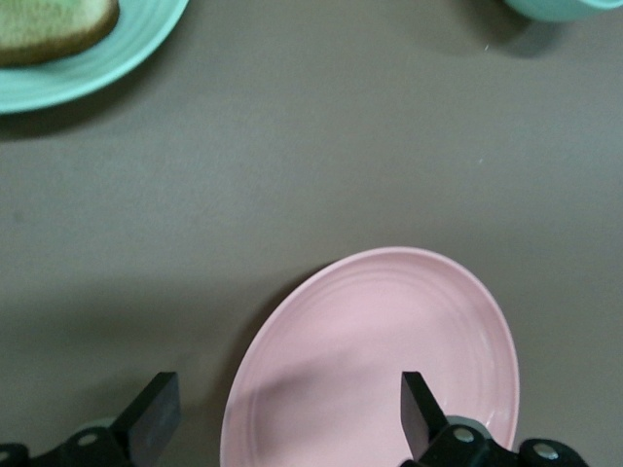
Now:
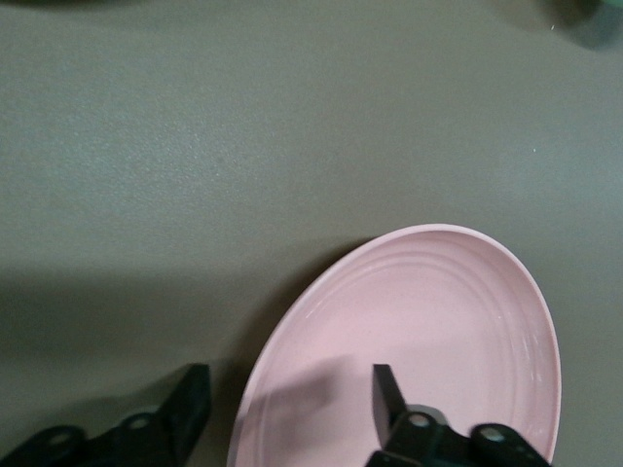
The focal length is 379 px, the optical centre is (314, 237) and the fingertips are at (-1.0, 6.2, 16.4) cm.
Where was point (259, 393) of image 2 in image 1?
[246, 392]
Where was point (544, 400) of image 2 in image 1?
[505, 384]
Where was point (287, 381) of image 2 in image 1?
[273, 380]
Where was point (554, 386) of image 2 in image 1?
[511, 371]
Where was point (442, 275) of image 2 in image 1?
[398, 285]
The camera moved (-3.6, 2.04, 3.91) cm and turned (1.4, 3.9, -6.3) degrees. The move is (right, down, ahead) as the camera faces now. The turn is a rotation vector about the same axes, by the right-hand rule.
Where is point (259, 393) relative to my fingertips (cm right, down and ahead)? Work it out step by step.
In image 1: (246, 392)
Lens distortion: small
Without the rotation = (246, 392) rotated by (-1.4, -3.9, 6.3) degrees = (201, 395)
Shift in x = 201 − 259 = -58 px
Pixels from centre = 201 − 314 = -113 px
Depth = (focal length × move right − pixels from centre × move ahead) / shift = (379 × (-3.6) − (-113) × 3.91) / (-58) = (-1364.4 − (-441.83)) / (-58) = -922.57 / (-58) = 15.9 cm
Right of the camera = (x − centre x) × depth / focal length = (259 − 314) × 15.9 / 379 = -2.3 cm
Down from the camera = (y − centre y) × depth / focal length = (393 − 237) × 15.9 / 379 = 6.5 cm
Offset = (right, down, depth) − fingertips = (-2.3, 6.5, 15.9) − (-1.0, 6.2, 16.4) = (-1.3, 0.3, -0.5) cm
Between the fingers? yes
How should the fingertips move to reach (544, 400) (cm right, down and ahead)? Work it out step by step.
In image 1: (505, 384)
Lens distortion: small
Without the rotation = (505, 384) rotated by (-1.4, -3.9, 6.3) degrees = (458, 409)
Shift in x = 458 − 544 = -86 px
Pixels from centre = 458 − 314 = 144 px
Depth = (focal length × move right − pixels from centre × move ahead) / shift = (379 × (-3.6) − 144 × 3.91) / (-86) = (-1364.4 − 563.04) / (-86) = -1927.44 / (-86) = 22.4 cm
Right of the camera ≈ 13.8 cm
Down from the camera ≈ 9.7 cm
Offset = (right, down, depth) − fingertips = (13.8, 9.7, 22.4) − (-1.0, 6.2, 16.4) = (14.8, 3.5, 6.0) cm
Between the fingers? no
